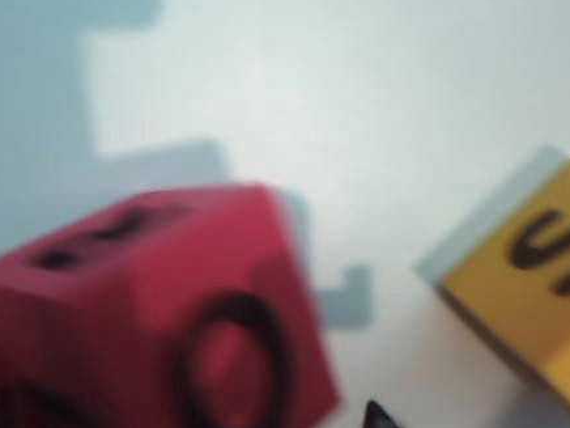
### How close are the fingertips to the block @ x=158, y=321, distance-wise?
1.6 cm

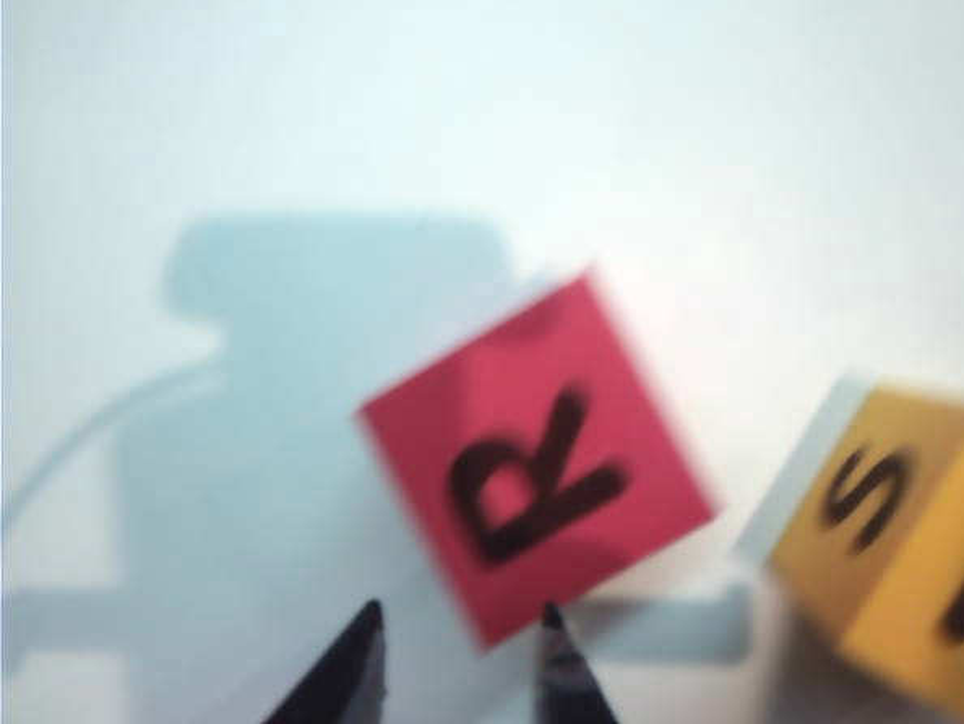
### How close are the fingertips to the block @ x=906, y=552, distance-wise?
8.6 cm

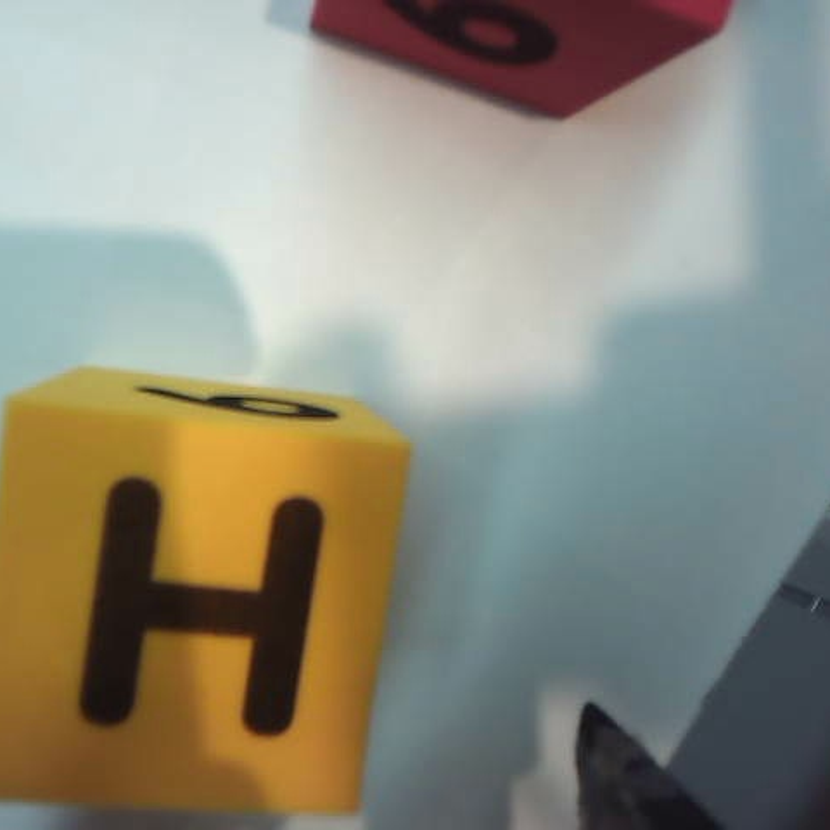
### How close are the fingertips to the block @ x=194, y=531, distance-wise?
2.6 cm

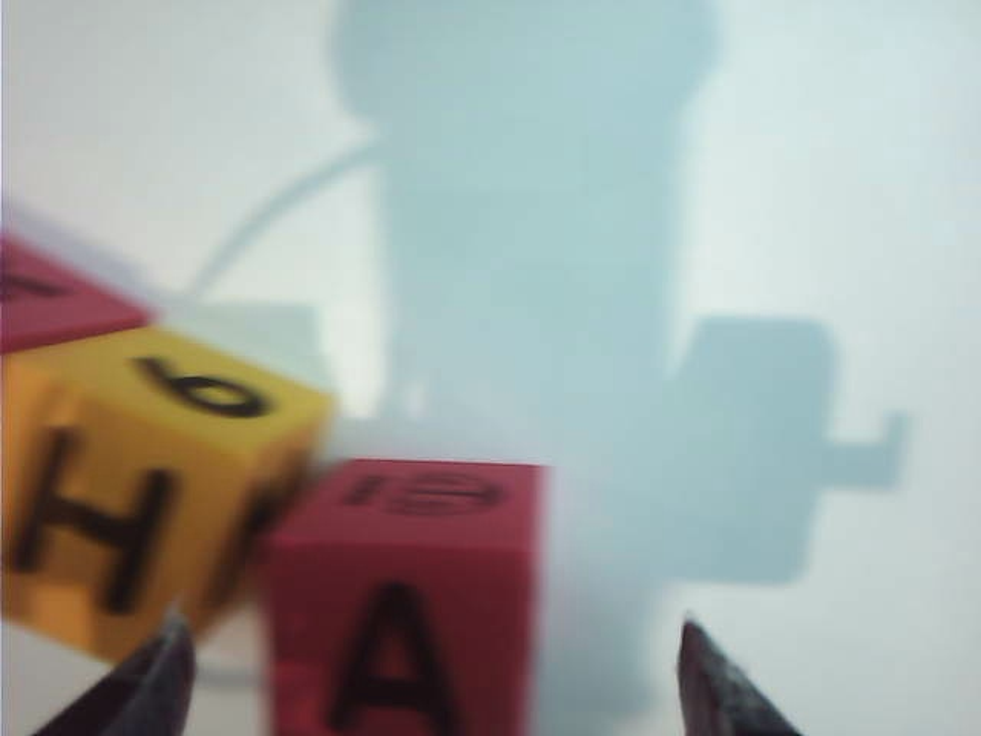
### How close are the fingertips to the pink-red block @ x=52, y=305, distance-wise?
11.0 cm

